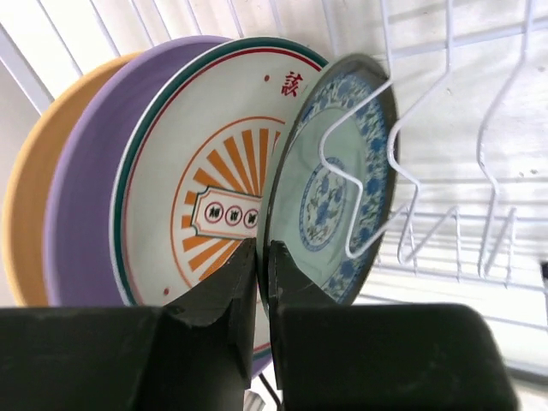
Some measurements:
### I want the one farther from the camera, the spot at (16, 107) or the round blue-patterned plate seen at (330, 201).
The spot at (16, 107)

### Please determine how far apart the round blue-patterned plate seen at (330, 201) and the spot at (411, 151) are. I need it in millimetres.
About 86 millimetres

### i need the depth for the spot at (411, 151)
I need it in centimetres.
About 23.4 centimetres

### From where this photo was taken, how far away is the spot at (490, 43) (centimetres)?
About 17.6 centimetres

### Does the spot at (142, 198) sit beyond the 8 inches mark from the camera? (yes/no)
No

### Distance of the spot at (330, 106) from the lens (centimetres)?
About 16.3 centimetres

